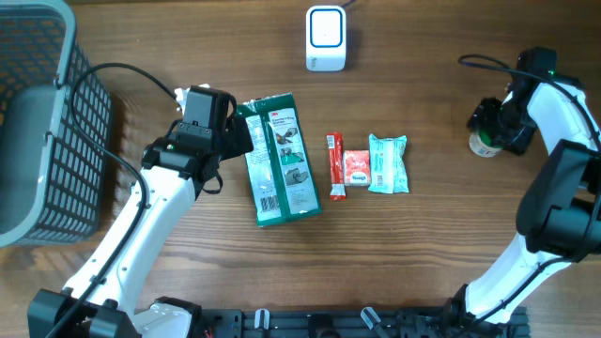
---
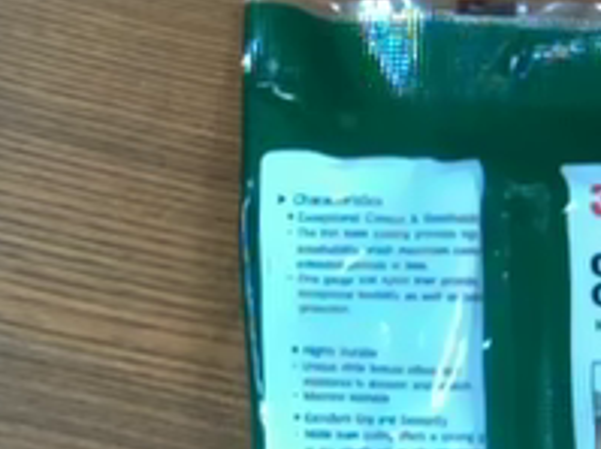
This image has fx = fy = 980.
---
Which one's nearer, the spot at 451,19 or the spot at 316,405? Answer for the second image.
spot at 316,405

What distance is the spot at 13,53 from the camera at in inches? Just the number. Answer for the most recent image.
9.3

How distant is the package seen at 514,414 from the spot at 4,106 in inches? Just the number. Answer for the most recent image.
5.5

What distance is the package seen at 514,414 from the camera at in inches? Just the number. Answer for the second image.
9.1

